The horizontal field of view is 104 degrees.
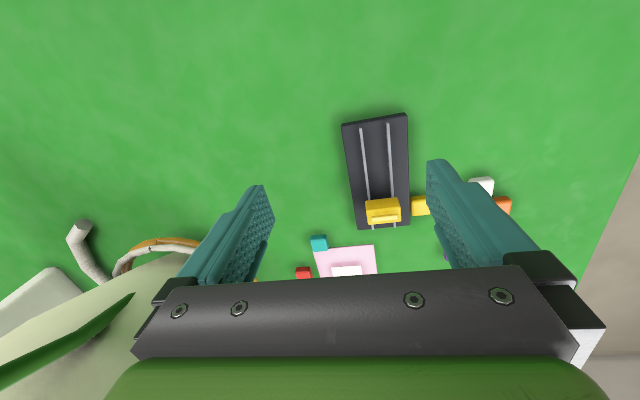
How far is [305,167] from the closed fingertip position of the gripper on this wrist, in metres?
0.260

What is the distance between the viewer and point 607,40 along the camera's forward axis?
0.285m

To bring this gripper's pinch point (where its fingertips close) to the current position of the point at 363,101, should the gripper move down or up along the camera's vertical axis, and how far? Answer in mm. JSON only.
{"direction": "up", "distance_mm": 131}

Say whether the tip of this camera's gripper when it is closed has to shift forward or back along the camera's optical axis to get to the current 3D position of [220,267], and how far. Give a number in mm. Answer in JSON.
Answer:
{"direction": "back", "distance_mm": 55}

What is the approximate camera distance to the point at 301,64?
0.328m

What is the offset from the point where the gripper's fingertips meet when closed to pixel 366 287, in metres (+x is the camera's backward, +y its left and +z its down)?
(0.090, 0.003, 0.026)

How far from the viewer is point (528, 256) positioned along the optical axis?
7.0 centimetres

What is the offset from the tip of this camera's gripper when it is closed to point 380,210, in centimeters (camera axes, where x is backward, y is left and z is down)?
(-21.6, -7.5, 2.0)

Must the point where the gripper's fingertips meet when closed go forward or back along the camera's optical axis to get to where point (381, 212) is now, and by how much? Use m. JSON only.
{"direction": "forward", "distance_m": 0.218}

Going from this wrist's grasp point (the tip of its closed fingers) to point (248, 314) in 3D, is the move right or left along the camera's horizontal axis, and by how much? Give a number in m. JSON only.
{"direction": "left", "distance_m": 0.032}

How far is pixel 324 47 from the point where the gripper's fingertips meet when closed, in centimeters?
24.8

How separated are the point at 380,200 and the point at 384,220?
34 millimetres

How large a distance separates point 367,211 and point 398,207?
0.045 m

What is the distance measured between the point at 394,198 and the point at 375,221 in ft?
0.156

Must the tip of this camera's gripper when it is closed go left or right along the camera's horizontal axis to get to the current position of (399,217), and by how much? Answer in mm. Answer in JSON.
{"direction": "right", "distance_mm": 104}

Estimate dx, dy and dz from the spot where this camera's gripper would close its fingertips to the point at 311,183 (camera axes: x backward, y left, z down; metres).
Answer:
(-0.267, 0.028, -0.023)

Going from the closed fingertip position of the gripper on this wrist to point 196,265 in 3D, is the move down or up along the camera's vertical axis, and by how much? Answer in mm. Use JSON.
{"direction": "down", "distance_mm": 30}

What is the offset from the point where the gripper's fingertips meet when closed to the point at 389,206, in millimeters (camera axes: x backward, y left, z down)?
(-216, -88, 14)

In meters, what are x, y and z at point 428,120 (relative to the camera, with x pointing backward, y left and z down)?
(-0.349, -0.151, -0.111)

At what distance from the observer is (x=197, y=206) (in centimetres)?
46.9
